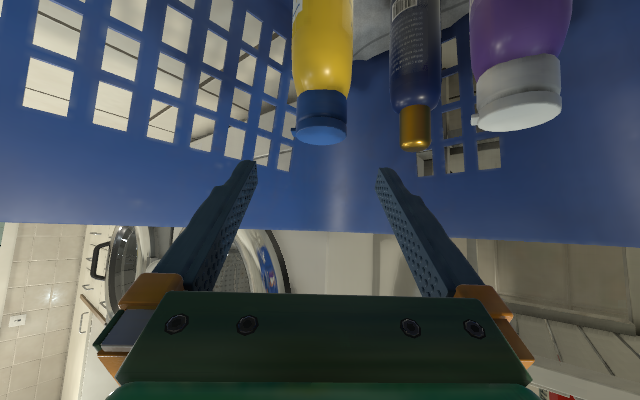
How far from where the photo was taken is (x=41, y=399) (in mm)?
2044

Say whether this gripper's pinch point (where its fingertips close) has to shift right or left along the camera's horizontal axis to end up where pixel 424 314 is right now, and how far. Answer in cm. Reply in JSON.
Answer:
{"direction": "right", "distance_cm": 2.7}

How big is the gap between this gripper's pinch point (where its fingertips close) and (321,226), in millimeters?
207

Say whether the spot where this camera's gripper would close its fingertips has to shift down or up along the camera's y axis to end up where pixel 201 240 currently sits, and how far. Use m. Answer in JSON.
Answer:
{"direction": "down", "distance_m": 0.032}

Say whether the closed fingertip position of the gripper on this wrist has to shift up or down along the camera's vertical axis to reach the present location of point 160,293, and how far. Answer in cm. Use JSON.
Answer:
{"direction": "down", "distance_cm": 4.3}

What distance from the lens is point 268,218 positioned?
0.304 meters

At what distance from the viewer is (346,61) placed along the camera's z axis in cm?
16.1

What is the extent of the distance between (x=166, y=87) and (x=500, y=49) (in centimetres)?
55.6

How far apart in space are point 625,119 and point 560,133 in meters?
0.038

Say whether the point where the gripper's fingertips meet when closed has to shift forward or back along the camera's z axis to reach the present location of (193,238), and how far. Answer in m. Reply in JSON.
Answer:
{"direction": "back", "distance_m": 0.076}

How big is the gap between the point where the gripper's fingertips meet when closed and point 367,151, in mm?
212

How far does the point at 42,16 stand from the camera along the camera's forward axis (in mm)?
327

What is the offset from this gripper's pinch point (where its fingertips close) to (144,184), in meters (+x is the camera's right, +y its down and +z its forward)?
(-0.149, 0.004, 0.043)

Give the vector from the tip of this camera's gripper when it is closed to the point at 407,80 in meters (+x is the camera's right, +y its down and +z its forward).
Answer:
(0.085, -0.097, 0.065)

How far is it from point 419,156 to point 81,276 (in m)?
2.907

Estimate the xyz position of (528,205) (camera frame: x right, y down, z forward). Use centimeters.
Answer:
(20.7, 0.5, 24.4)

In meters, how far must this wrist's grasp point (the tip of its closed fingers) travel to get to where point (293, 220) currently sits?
0.175

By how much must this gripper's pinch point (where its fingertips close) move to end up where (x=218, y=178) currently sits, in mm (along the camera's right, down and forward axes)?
(-104, -5, 88)

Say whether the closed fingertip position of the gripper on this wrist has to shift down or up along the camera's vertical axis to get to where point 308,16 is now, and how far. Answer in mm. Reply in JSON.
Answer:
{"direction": "up", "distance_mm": 98}

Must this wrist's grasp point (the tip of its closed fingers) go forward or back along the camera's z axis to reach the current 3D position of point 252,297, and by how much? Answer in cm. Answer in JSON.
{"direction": "back", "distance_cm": 10.7}
